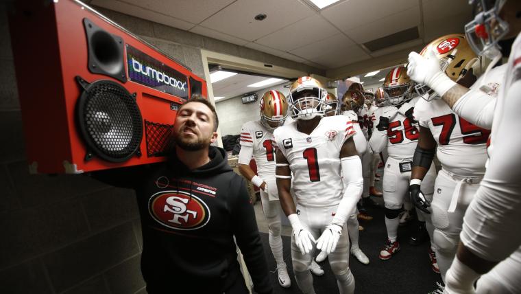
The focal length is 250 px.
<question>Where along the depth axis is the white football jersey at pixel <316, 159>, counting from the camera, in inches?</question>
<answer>The camera is 53.7 inches from the white football jersey at pixel <316, 159>.</answer>
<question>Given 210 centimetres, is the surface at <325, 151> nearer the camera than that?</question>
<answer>yes</answer>
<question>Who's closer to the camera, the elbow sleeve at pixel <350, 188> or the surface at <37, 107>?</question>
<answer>The surface at <37, 107> is closest.</answer>
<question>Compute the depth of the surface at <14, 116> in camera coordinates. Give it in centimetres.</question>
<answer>Approximately 95.5 centimetres.</answer>
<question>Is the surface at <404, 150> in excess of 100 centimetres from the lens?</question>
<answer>yes</answer>
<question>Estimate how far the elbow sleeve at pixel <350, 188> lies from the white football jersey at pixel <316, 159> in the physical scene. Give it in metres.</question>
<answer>Just about 0.227 metres.</answer>
